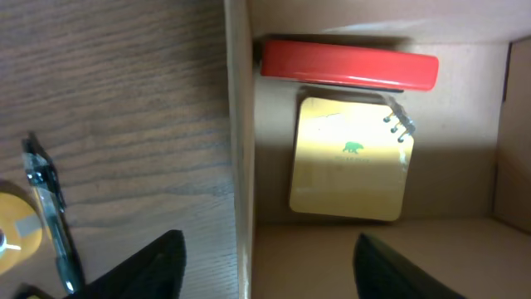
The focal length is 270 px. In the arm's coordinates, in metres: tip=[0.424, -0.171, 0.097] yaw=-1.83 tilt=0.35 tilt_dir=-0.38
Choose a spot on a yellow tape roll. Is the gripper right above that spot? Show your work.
Yellow tape roll: pixel (21, 229)
Where the gripper would land: (259, 179)
Error right in the image: about -0.168 m
Error up in the image: about -0.034 m
Image right, in the arm's axes = (cos(yaw), sin(yaw)) = (cos(-1.83), sin(-1.83)) = (-0.256, -0.967)
Image up, in the arm's axes = (-sin(yaw), cos(yaw)) = (0.967, -0.256)
Move = error right * image right + error up * image up = -0.168 * (-0.256, -0.967) + (-0.034) * (0.967, -0.256) = (0.010, 0.171) m
Target = tip + move = (0.424, -0.171) + (0.010, 0.171) = (0.434, 0.000) m
Distance to move = sqrt(0.010^2 + 0.171^2) = 0.171 m
Lined up (within 0.02 m)? 0.171 >= 0.02, so no
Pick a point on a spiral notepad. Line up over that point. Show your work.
Spiral notepad: pixel (354, 139)
Where the gripper would land: (259, 179)
Error right in the image: about 0.065 m
Error up in the image: about 0.031 m
Image right, in the arm's axes = (cos(yaw), sin(yaw)) = (cos(-1.83), sin(-1.83)) = (-0.256, -0.967)
Image up, in the arm's axes = (-sin(yaw), cos(yaw)) = (0.967, -0.256)
Move = error right * image right + error up * image up = 0.065 * (-0.256, -0.967) + 0.031 * (0.967, -0.256) = (0.013, -0.071) m
Target = tip + move = (0.424, -0.171) + (0.013, -0.071) = (0.437, -0.242) m
Distance to move = sqrt(0.013^2 + (-0.071)^2) = 0.072 m
Lined up before the move (within 0.02 m)? 0.072 >= 0.02, so no
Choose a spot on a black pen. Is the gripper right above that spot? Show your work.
Black pen: pixel (41, 174)
Where the gripper would land: (259, 179)
Error right in the image: about -0.157 m
Error up in the image: about 0.003 m
Image right, in the arm's axes = (cos(yaw), sin(yaw)) = (cos(-1.83), sin(-1.83)) = (-0.256, -0.967)
Image up, in the arm's axes = (-sin(yaw), cos(yaw)) = (0.967, -0.256)
Move = error right * image right + error up * image up = -0.157 * (-0.256, -0.967) + 0.003 * (0.967, -0.256) = (0.043, 0.151) m
Target = tip + move = (0.424, -0.171) + (0.043, 0.151) = (0.467, -0.020) m
Distance to move = sqrt(0.043^2 + 0.151^2) = 0.157 m
Lined up (within 0.02 m)? 0.157 >= 0.02, so no
